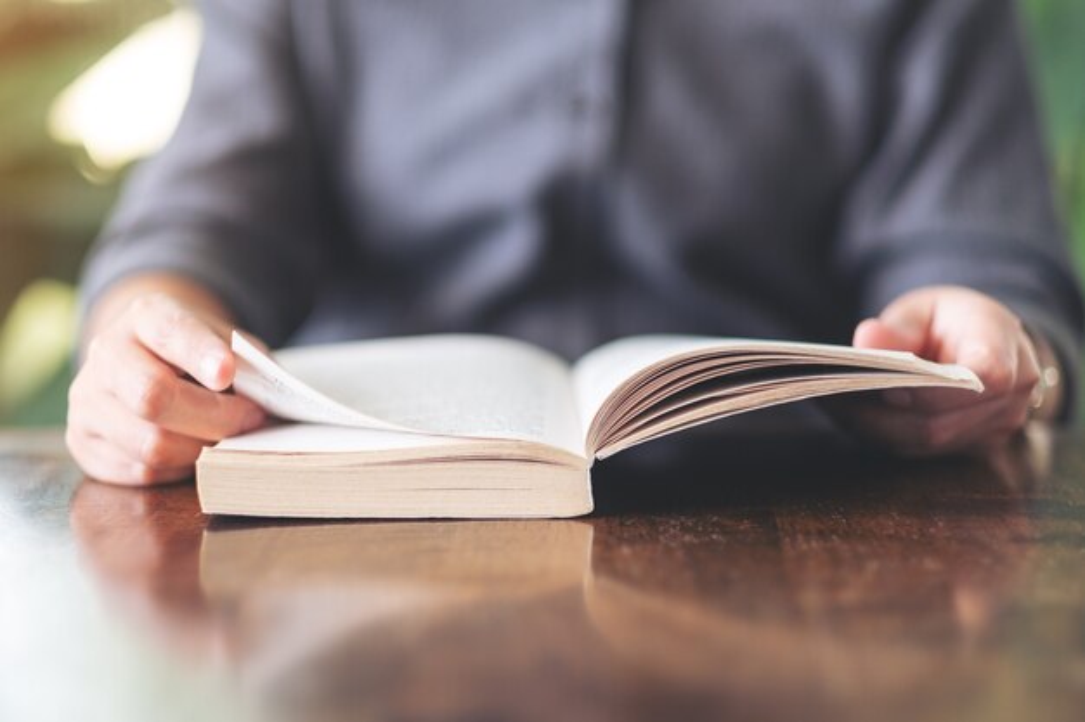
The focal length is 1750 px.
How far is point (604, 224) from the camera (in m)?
0.843
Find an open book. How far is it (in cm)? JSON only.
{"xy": [501, 418], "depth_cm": 56.6}
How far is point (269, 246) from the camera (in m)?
0.821
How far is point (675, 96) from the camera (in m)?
0.848
